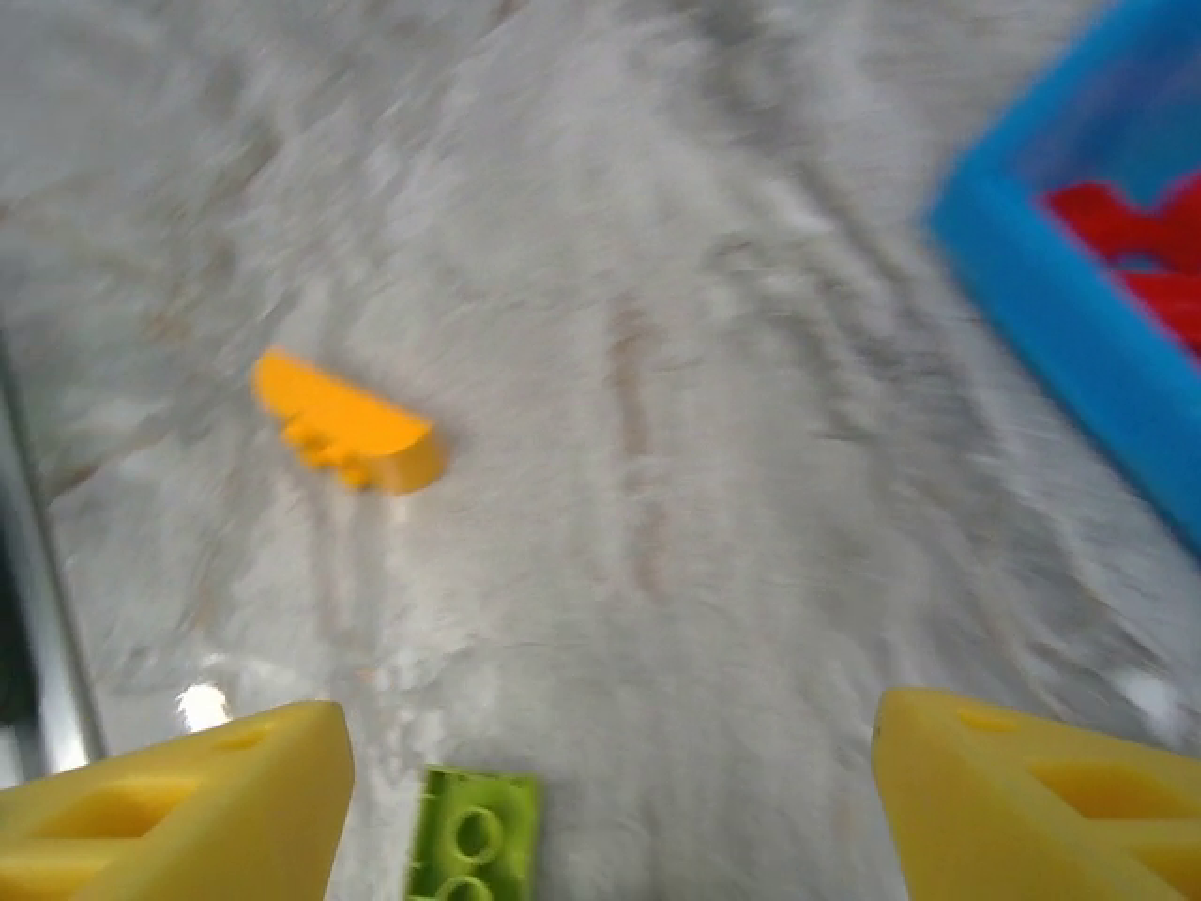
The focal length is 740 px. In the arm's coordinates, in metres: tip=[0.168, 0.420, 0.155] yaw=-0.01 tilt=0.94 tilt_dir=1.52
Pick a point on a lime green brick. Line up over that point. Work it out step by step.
Lime green brick: pixel (473, 834)
Going straight down, the gripper lands at: (587, 794)
Error right in the image ~ -0.030 m
Error up in the image ~ -0.010 m
Image right, in the arm's axes = (cos(yaw), sin(yaw)) = (cos(-0.01), sin(-0.01)) = (1.000, -0.010)
Image up, in the arm's axes = (-sin(yaw), cos(yaw)) = (0.010, 1.000)
Move = error right * image right + error up * image up = -0.030 * (1.000, -0.010) + (-0.010) * (0.010, 1.000) = (-0.030, -0.010) m
New position = tip + move = (0.168, 0.420) + (-0.030, -0.010) = (0.138, 0.410) m
Distance to move = sqrt((-0.030)**2 + (-0.010)**2) = 0.032 m
Already lined up (within 0.02 m)? 0.032 >= 0.02, so no
